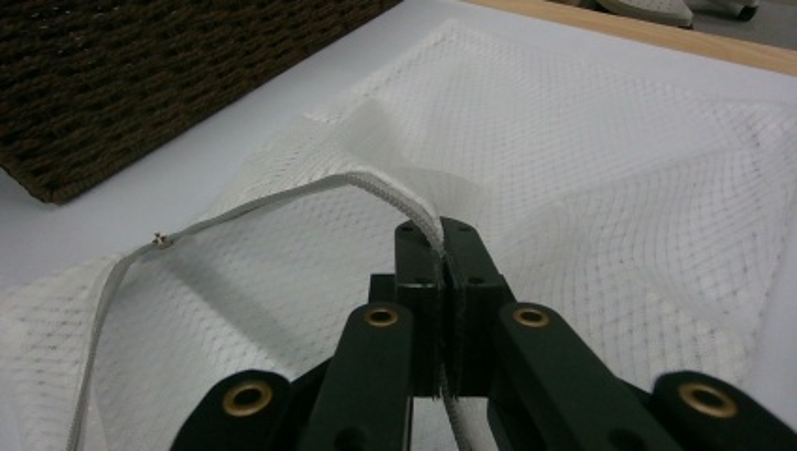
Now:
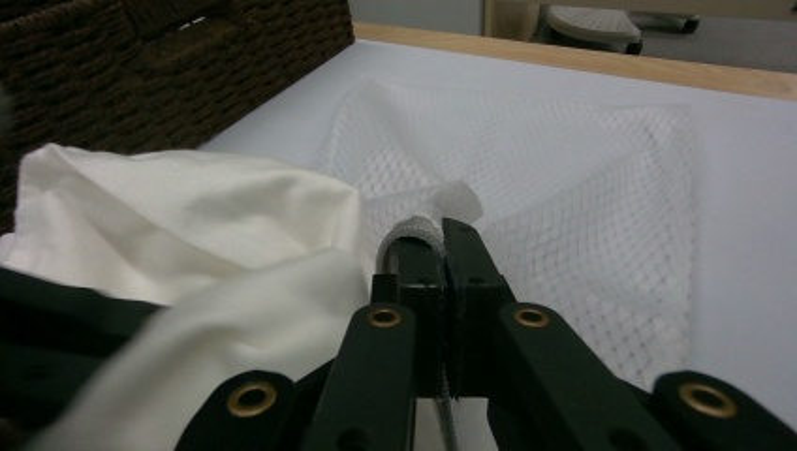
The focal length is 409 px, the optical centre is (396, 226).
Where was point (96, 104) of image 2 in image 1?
[153, 34]
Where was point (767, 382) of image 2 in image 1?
out of view
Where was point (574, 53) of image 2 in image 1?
[651, 30]
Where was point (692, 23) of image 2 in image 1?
[750, 10]
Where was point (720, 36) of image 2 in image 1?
[779, 27]
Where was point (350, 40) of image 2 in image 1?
out of view
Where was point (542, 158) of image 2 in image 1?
[620, 142]
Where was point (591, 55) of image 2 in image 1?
[670, 34]
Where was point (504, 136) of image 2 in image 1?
[579, 113]
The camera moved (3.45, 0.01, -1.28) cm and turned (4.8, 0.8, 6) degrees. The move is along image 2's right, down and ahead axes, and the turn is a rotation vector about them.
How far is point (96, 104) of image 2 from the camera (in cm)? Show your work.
Same point in image 1: (153, 34)
Lens distortion: small
With the camera's turn undone = (153, 34) rotated by (-4.8, -0.8, -6) degrees = (137, 99)
Parallax in x = 137 - 96 = 41 px
Pixels from centre = 137 - 396 = -259 px
Depth = (focal length · move right - pixels from centre · move ahead) / parallax = (409 · 3.45 - (-259) · (-1.28)) / 41 = (1411.05 - 331.52) / 41 = 1079.53 / 41 = 26.3 cm
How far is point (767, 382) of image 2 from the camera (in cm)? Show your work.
Same point in image 1: out of view, so can't triangulate
Depth ≈ 16.3 cm
